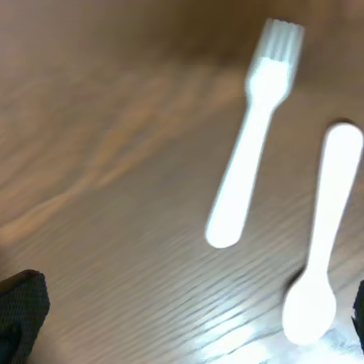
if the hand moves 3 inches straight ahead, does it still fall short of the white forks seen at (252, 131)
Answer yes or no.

Yes

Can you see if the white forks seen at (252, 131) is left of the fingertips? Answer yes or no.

No

